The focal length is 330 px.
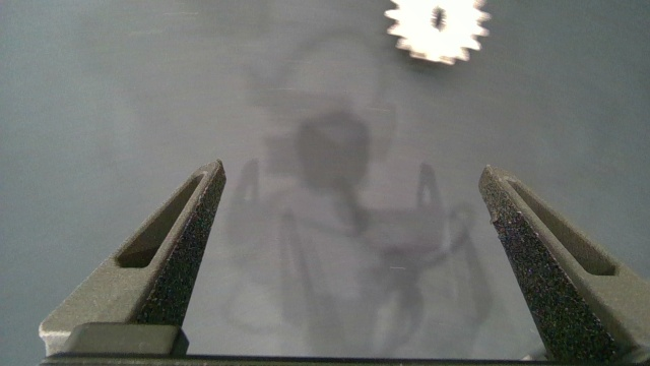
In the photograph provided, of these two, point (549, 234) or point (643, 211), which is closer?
point (549, 234)

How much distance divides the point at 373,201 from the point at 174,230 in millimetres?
136

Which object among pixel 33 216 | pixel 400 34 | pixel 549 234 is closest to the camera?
pixel 549 234

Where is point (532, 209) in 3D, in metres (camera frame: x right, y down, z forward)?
(0.064, 0.008, 0.100)

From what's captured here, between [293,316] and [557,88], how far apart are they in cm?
21.7

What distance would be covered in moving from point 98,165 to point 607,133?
311mm

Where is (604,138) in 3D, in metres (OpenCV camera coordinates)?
(0.175, -0.027, 0.204)

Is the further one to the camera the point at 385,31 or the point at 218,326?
the point at 218,326

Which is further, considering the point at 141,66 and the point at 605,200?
the point at 605,200

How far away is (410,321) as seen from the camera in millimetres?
219

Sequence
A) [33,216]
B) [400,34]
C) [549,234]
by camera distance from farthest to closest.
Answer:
[33,216]
[400,34]
[549,234]

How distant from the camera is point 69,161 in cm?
19.1

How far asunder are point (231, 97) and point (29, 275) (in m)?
0.166

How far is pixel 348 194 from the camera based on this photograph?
0.667ft

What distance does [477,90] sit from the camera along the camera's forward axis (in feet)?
0.643

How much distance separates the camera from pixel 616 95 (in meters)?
0.200

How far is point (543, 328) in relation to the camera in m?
0.086

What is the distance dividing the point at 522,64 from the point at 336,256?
162 mm

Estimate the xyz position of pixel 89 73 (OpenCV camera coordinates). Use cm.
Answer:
(-13.2, -6.1, 18.4)

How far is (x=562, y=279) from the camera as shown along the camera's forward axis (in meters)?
0.078

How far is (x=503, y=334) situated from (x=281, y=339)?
15.0cm

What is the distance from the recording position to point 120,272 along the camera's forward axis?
0.074 metres

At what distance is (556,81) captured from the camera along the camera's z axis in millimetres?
197
